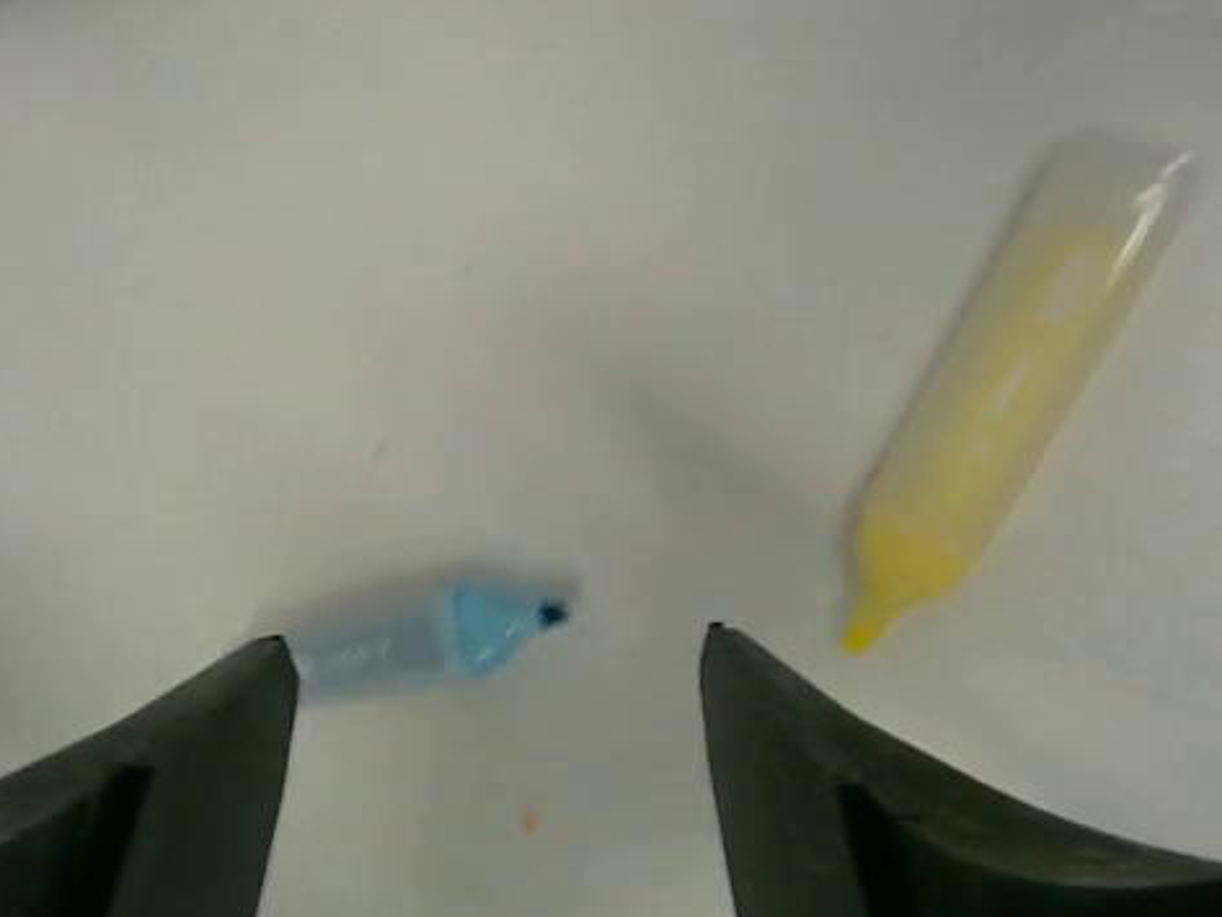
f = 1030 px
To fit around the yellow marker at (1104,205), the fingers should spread 0.9 inches.
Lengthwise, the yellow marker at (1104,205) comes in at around 4.1 inches.
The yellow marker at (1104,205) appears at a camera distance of 6.8 inches.
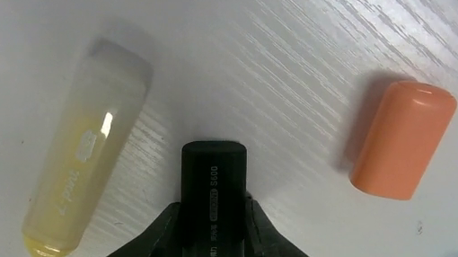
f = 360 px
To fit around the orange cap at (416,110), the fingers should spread 0.9 inches.
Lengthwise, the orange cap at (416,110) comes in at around 1.6 inches.
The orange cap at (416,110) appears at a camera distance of 4.5 inches.
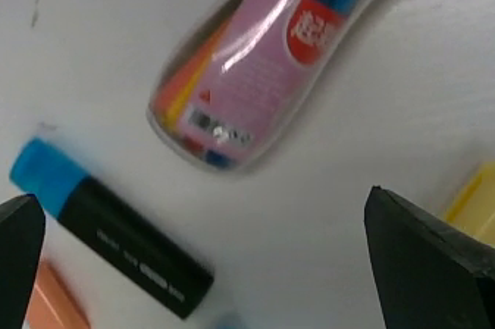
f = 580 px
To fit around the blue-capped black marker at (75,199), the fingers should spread 1.0 inches.
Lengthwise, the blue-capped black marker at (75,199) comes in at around 4.0 inches.
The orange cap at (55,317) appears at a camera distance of 10.3 inches.
